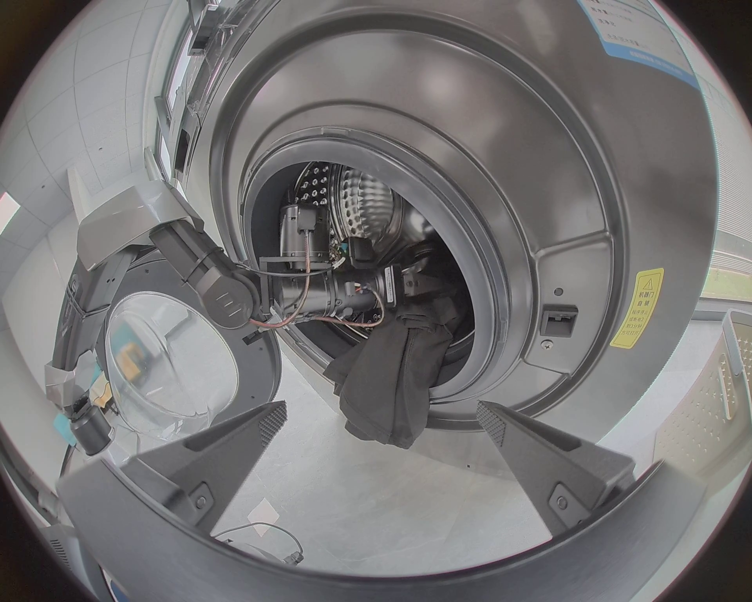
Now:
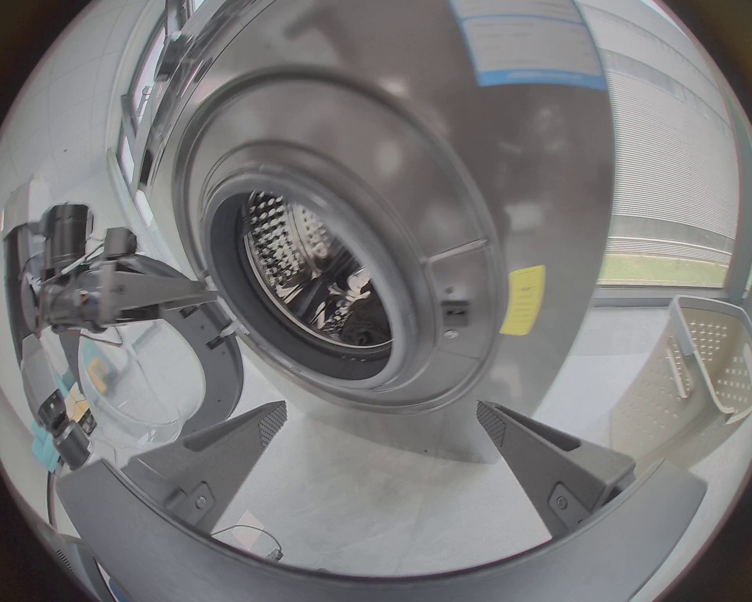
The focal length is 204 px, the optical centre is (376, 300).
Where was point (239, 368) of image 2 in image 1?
[277, 365]
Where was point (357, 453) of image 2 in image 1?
[391, 460]
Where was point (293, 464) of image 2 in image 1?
[323, 465]
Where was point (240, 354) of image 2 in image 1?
[278, 351]
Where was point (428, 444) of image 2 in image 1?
[472, 459]
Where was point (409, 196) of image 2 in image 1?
[530, 169]
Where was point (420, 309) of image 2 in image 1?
[516, 313]
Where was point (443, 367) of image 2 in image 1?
[522, 382]
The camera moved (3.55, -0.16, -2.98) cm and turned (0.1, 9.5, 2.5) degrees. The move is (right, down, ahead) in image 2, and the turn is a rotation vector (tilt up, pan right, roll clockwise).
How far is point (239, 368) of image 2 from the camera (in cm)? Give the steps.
Match in image 1: (277, 365)
Lens distortion: too large to triangulate
Depth by eye ≈ 35.8 cm
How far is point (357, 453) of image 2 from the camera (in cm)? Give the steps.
Match in image 1: (391, 460)
Lens distortion: too large to triangulate
Depth by eye ≈ 47.3 cm
